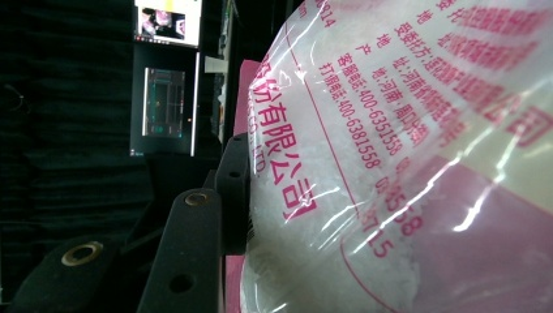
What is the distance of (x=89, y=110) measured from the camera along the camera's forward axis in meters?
1.717

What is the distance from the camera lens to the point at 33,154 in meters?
1.716

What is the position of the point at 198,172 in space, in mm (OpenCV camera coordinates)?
(-458, 95, 1673)

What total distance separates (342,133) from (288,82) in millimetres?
45

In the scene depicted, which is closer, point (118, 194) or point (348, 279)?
point (348, 279)

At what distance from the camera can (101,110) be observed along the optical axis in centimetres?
172.8

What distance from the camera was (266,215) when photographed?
0.296 feet

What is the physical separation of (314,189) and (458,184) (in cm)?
4.0

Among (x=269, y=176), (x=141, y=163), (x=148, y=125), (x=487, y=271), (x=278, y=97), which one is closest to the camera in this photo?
(x=487, y=271)

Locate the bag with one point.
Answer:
(406, 162)

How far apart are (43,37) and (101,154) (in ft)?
2.378

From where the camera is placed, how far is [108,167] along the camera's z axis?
5.946 ft

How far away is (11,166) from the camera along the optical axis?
170.4cm

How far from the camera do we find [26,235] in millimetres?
1788

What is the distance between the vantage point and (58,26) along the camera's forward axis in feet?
5.254

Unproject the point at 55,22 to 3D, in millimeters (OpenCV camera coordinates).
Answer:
(-1255, -760, 1594)

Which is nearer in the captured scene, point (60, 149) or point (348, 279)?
point (348, 279)

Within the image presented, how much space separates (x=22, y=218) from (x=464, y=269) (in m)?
2.390
